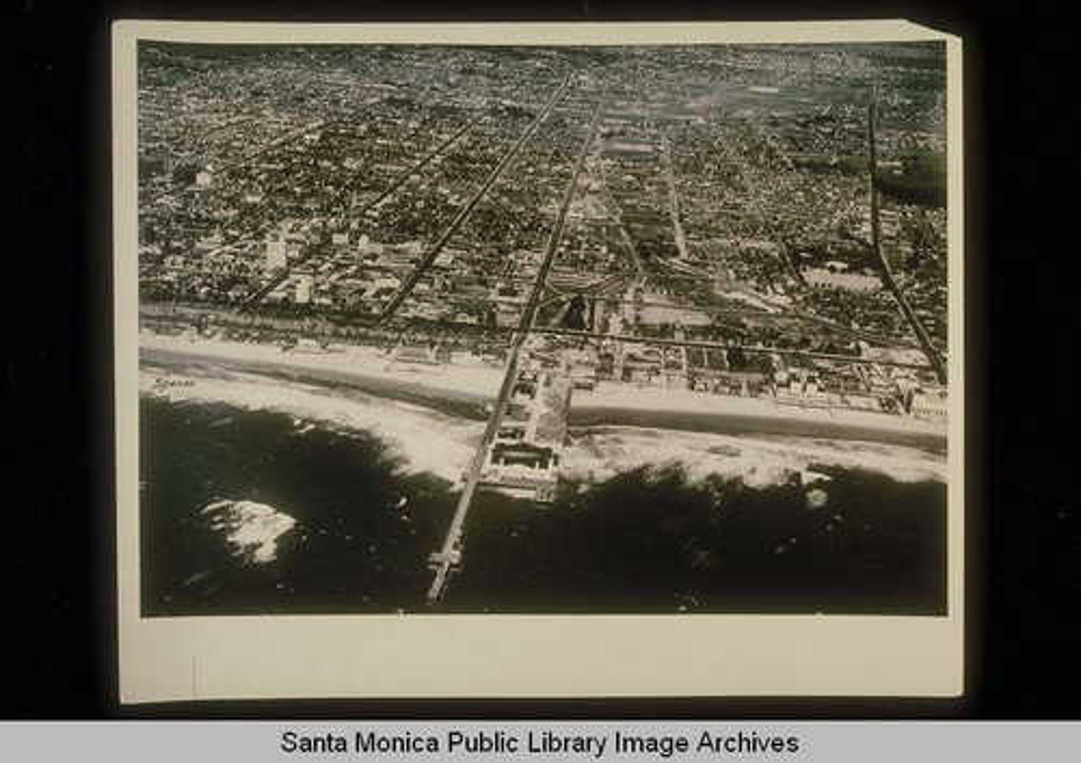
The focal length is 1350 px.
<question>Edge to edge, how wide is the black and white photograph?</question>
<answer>Best guess: 25.4 centimetres.</answer>
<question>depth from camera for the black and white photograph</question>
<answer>Depth: 41.0 centimetres.</answer>
